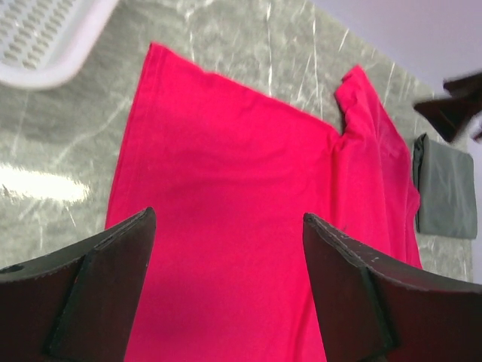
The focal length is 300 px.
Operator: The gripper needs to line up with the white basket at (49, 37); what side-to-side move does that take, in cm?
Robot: left 19.3
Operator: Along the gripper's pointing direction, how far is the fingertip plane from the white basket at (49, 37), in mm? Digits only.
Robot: 222
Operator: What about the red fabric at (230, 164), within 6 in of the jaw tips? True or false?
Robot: false
